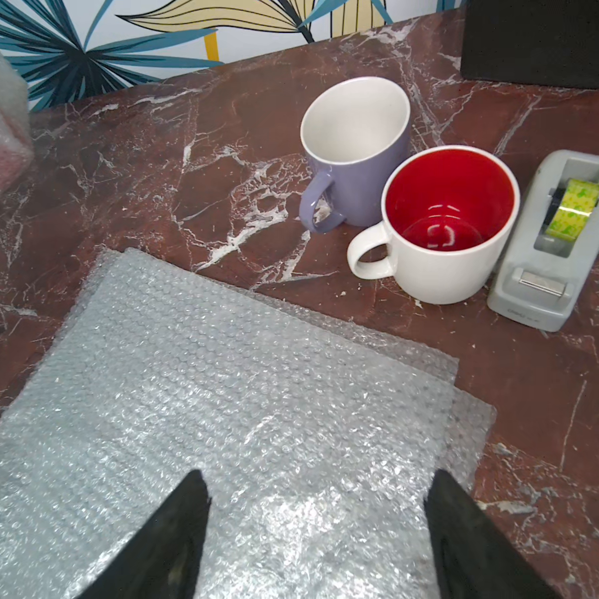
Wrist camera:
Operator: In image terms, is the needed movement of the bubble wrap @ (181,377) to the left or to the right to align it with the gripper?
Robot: right
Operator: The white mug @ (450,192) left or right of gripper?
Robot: right
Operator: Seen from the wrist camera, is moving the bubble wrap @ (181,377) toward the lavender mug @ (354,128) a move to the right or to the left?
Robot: right
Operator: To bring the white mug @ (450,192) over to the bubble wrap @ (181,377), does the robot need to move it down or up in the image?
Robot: down
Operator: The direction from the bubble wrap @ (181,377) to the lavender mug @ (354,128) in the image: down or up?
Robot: up
